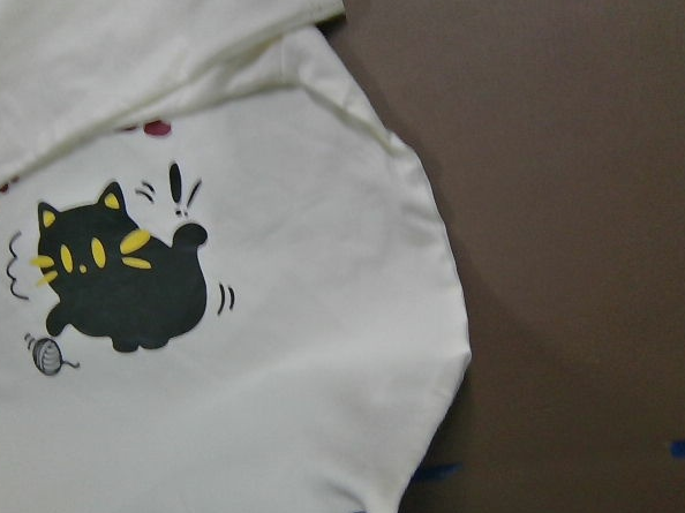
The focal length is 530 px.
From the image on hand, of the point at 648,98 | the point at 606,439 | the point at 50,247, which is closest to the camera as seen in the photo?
the point at 648,98

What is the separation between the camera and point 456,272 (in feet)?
1.041

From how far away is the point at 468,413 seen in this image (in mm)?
327

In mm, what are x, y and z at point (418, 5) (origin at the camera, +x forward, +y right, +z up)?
(307, 43, 145)

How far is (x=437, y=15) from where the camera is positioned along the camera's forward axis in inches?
12.00

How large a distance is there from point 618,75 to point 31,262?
0.414 meters

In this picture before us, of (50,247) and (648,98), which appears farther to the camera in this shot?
(50,247)

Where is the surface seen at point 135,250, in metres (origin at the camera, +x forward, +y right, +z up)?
(0.376, -0.147, 0.004)

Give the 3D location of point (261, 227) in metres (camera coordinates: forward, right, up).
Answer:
(0.349, -0.053, 0.019)

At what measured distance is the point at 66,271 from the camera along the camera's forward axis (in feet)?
1.299

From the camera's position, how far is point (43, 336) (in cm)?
41.1

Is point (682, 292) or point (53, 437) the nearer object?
point (682, 292)

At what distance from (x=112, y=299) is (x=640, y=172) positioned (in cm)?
35.0

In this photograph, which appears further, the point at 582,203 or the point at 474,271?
the point at 474,271

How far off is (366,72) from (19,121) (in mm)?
259

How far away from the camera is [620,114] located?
28.5 cm

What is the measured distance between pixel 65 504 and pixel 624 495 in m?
0.391

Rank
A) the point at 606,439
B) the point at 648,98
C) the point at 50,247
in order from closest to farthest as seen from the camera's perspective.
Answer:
the point at 648,98 < the point at 606,439 < the point at 50,247

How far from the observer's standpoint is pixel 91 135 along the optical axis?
14.59 inches

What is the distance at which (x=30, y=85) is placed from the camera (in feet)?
1.239

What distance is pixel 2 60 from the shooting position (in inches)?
15.05

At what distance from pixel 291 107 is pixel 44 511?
36.0cm

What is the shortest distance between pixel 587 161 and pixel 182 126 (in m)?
0.250
